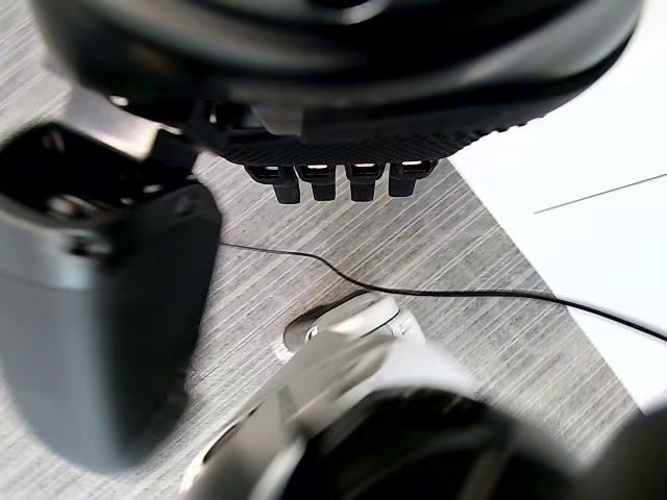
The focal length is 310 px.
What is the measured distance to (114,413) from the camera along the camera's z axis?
2.82 inches

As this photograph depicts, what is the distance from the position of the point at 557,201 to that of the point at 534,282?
0.286 meters

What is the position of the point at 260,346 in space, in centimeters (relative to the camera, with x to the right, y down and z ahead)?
(-14.8, 17.1, 58.6)

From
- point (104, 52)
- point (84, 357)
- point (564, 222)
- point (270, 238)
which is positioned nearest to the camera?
point (104, 52)

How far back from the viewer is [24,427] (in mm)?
538

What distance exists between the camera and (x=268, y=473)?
0.125 metres

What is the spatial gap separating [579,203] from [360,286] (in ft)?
1.191

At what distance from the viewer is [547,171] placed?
0.391m

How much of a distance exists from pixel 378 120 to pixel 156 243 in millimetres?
43

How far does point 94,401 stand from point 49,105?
75.3 cm

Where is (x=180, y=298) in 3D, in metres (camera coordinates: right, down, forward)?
(-0.030, 0.008, 0.060)

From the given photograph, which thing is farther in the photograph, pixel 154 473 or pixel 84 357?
pixel 154 473

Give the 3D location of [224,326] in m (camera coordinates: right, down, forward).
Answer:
(-0.212, 0.133, 0.581)

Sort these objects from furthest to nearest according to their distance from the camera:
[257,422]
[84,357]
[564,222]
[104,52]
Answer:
1. [564,222]
2. [257,422]
3. [84,357]
4. [104,52]

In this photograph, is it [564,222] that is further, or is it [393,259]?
[393,259]

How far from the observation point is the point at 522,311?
64.0 cm

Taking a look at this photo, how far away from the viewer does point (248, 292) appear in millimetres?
588

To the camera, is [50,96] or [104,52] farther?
[50,96]

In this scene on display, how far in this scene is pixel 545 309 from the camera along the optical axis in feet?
2.116

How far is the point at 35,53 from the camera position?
569mm

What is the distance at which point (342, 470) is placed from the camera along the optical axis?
111 millimetres

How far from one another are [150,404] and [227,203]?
55.7cm

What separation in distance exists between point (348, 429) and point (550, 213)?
44.6cm
